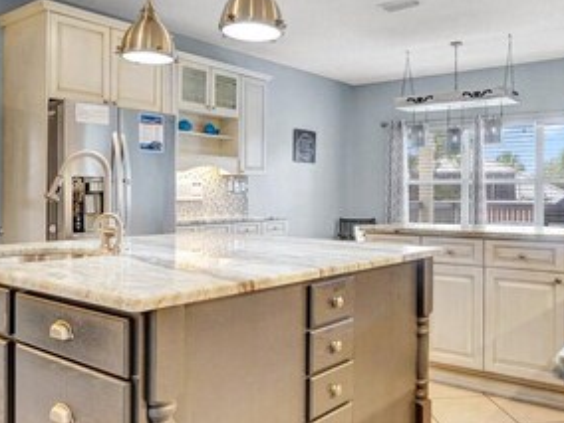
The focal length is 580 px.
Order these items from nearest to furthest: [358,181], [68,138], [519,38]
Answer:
1. [68,138]
2. [519,38]
3. [358,181]

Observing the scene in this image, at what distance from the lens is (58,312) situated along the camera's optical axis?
1.61 m

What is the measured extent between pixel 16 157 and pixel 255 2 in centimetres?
267

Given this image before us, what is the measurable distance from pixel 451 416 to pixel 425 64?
14.6 feet

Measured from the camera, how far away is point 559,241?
9.66 feet

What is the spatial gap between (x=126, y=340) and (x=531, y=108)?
19.3ft

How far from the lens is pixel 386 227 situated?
3.58 m

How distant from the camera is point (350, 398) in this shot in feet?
6.71

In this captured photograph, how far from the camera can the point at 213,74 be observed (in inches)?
210

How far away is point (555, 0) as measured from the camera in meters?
4.14

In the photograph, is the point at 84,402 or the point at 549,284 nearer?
the point at 84,402

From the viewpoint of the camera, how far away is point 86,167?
395cm

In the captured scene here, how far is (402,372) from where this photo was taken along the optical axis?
2336 mm

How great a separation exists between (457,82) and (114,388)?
611 cm

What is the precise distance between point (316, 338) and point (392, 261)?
40 centimetres

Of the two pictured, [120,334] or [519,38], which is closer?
[120,334]

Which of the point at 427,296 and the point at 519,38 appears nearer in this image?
the point at 427,296

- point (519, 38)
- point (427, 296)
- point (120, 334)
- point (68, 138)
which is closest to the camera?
point (120, 334)

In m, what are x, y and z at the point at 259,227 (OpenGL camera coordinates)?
(-0.21, -0.15, -6.00)

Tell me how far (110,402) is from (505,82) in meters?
6.03

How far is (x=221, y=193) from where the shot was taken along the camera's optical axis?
6.10 metres

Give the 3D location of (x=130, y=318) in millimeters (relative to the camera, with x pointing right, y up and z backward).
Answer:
(-348, -248, -1422)

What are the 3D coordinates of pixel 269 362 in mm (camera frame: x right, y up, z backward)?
(-29, -431, -1708)
